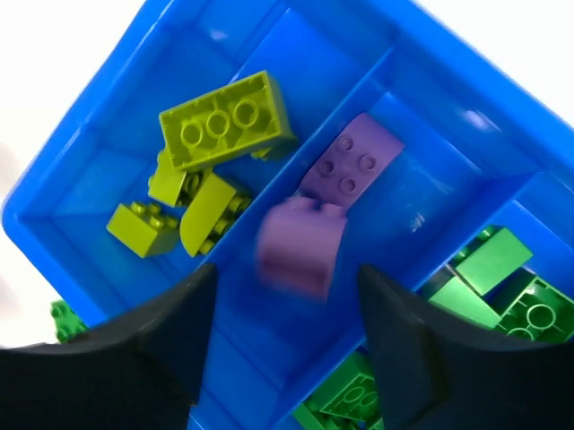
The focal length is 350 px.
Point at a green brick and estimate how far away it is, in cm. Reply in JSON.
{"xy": [238, 120], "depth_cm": 17.3}
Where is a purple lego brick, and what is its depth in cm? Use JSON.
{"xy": [365, 148], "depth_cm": 19.4}
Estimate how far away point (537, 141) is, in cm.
12.5
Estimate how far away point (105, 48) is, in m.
0.251
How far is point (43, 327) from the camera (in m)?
0.271
